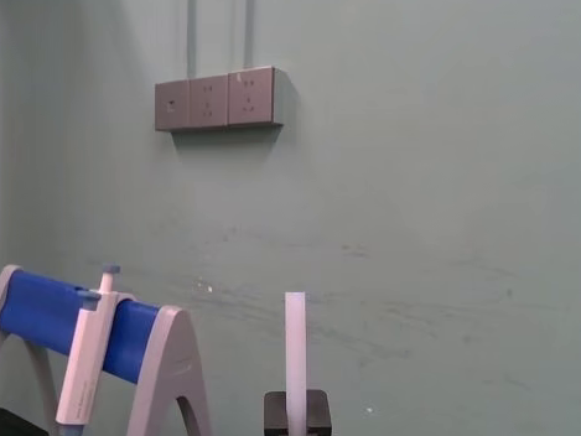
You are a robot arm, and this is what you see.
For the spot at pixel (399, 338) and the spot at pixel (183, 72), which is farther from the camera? spot at pixel (183, 72)
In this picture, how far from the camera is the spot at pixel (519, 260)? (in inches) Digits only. 24.4
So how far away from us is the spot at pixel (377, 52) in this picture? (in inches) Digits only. 27.8
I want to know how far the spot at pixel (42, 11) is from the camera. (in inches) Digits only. 44.1
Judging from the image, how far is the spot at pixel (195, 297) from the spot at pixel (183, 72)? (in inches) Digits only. 16.4
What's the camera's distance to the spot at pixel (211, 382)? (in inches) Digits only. 34.8
